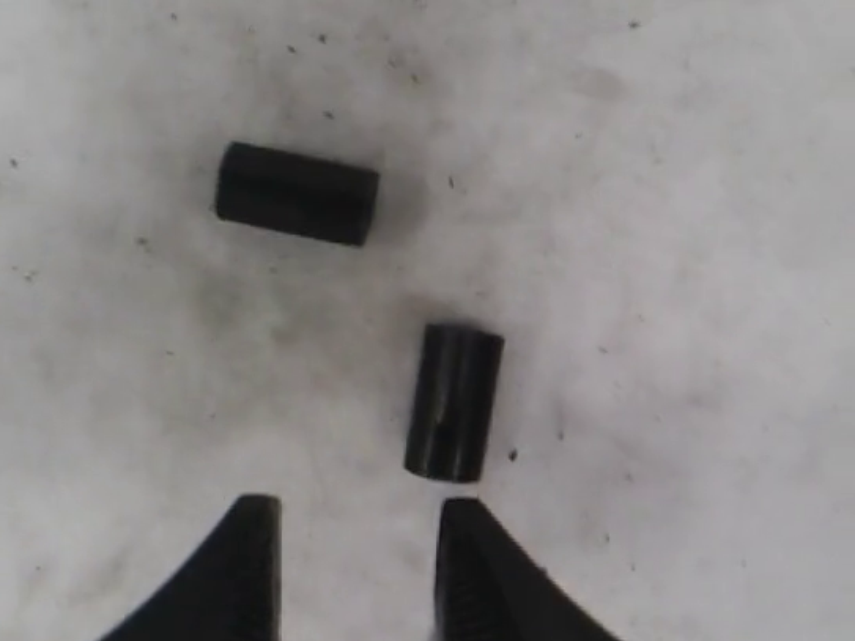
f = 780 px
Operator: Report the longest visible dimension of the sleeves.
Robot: 3.4 cm
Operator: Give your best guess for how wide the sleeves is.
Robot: 1.7 cm
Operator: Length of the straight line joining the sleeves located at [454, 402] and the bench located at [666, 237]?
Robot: 6.3 cm
